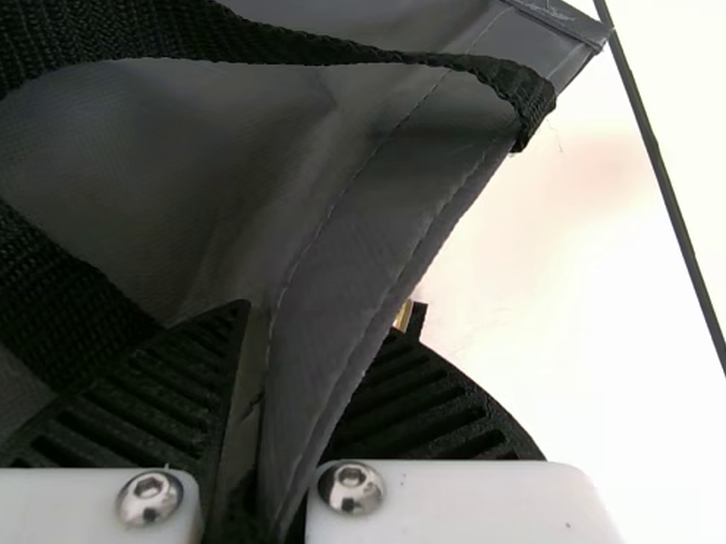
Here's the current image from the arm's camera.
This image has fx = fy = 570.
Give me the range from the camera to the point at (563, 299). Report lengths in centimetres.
43.2 centimetres
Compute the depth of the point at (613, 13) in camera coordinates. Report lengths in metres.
0.546 metres
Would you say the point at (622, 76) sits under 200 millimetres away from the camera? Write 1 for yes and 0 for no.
0
